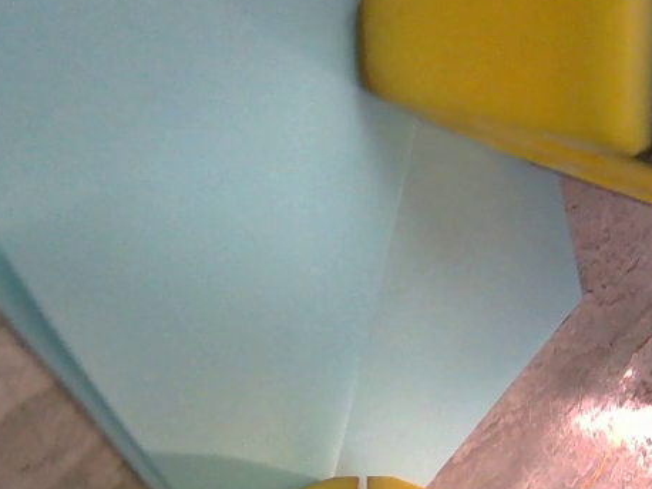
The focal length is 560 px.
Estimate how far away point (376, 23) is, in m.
0.074
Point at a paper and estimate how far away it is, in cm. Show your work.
Location: (218, 213)
Edges: (20, 332), (352, 57)
Span in pixels = sqrt((352 - 20)^2 + (332 - 57)^2) = 431 px
True span ≈ 5.5 cm
Distance from the camera = focal length * true span / span in pixels = 560 * 5.5 / 431 = 7.1 cm
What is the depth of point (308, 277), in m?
0.081
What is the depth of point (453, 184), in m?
0.098
